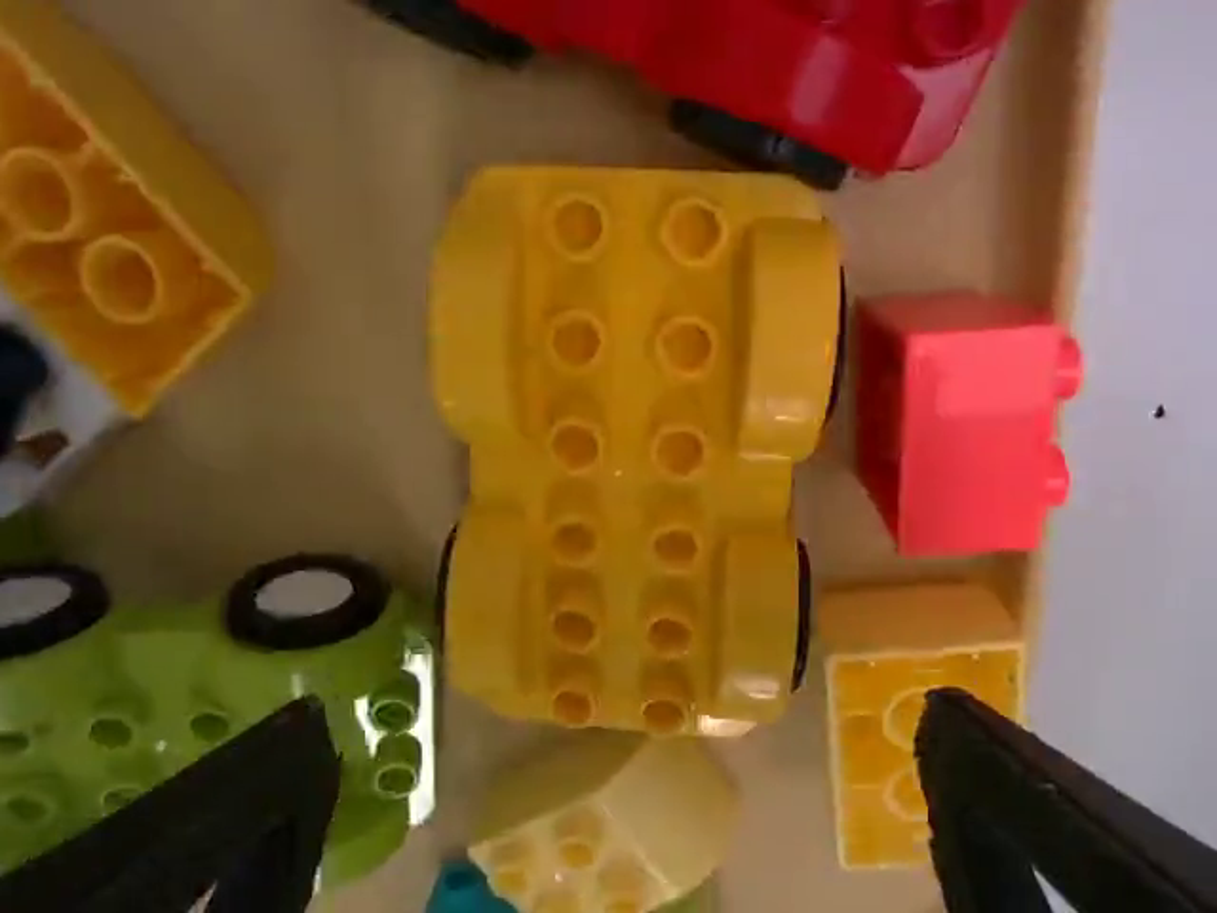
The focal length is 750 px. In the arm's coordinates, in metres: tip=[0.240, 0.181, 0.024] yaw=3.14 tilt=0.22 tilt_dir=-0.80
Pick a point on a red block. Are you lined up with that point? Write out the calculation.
Red block: pixel (968, 425)
Spot straight below the gripper: (651, 639)
Gap right in the image ~ 0.043 m
Gap up in the image ~ 0.037 m
Image right, in the arm's axes = (cos(yaw), sin(yaw)) = (cos(3.14), sin(3.14)) = (-1.000, 0.002)
Image up, in the arm's axes = (-sin(yaw), cos(yaw)) = (-0.002, -1.000)
Move = gap right * image right + gap up * image up = 0.043 * (-1.000, 0.002) + 0.037 * (-0.002, -1.000) = (-0.043, -0.037) m
New position = tip + move = (0.240, 0.181) + (-0.043, -0.037) = (0.197, 0.144) m
Distance to move = sqrt((-0.043)**2 + (-0.037)**2) = 0.057 m
Lined up (within 0.02 m)? 0.057 >= 0.02, so no
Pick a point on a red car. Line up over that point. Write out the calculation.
Red car: pixel (837, 65)
Spot straight below the gripper: (651, 639)
Gap right in the image ~ 0.023 m
Gap up in the image ~ 0.080 m
Image right, in the arm's axes = (cos(yaw), sin(yaw)) = (cos(3.14), sin(3.14)) = (-1.000, 0.002)
Image up, in the arm's axes = (-sin(yaw), cos(yaw)) = (-0.002, -1.000)
Move = gap right * image right + gap up * image up = 0.023 * (-1.000, 0.002) + 0.080 * (-0.002, -1.000) = (-0.023, -0.080) m
New position = tip + move = (0.240, 0.181) + (-0.023, -0.080) = (0.217, 0.101) m
Distance to move = sqrt((-0.023)**2 + (-0.080)**2) = 0.083 m
Already lined up (within 0.02 m)? 0.083 >= 0.02, so no
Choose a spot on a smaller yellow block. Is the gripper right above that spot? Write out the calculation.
Smaller yellow block: pixel (868, 735)
Spot straight below the gripper: (651, 639)
Gap right in the image ~ 0.038 m
Gap up in the image ~ -0.025 m
Image right, in the arm's axes = (cos(yaw), sin(yaw)) = (cos(3.14), sin(3.14)) = (-1.000, 0.002)
Image up, in the arm's axes = (-sin(yaw), cos(yaw)) = (-0.002, -1.000)
Move = gap right * image right + gap up * image up = 0.038 * (-1.000, 0.002) + (-0.025) * (-0.002, -1.000) = (-0.038, 0.025) m
New position = tip + move = (0.240, 0.181) + (-0.038, 0.025) = (0.202, 0.206) m
Distance to move = sqrt((-0.038)**2 + 0.025**2) = 0.045 m
Lined up (within 0.02 m)? 0.045 >= 0.02, so no
